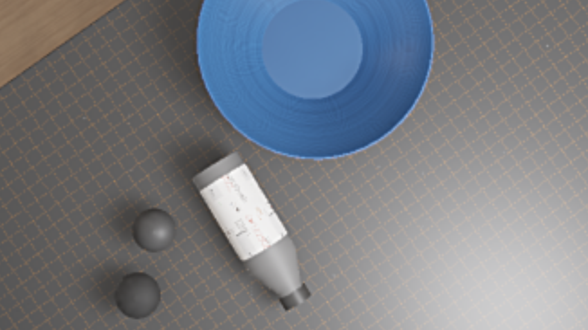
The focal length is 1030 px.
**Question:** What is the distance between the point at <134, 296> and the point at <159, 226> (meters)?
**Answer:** 0.07

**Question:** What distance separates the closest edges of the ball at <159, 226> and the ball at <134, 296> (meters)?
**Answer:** 0.02

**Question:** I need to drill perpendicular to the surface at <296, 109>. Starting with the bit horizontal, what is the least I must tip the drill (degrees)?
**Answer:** 48

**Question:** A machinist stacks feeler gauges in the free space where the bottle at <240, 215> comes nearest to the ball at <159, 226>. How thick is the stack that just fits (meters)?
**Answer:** 0.04

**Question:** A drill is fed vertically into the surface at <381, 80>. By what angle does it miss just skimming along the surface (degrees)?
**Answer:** 47

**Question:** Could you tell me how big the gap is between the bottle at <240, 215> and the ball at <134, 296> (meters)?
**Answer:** 0.08

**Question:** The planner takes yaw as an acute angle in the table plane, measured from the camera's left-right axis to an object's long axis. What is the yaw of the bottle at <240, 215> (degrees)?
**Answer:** 58

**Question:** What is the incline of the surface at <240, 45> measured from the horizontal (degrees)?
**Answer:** 43

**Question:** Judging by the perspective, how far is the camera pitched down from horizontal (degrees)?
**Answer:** 88

